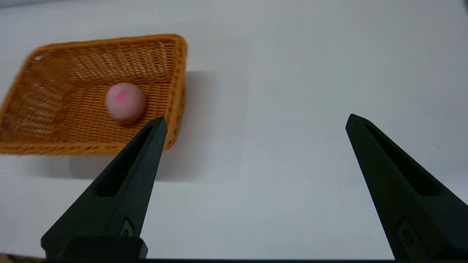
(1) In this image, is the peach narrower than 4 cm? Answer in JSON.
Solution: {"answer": false}
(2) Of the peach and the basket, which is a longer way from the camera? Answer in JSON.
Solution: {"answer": "basket"}
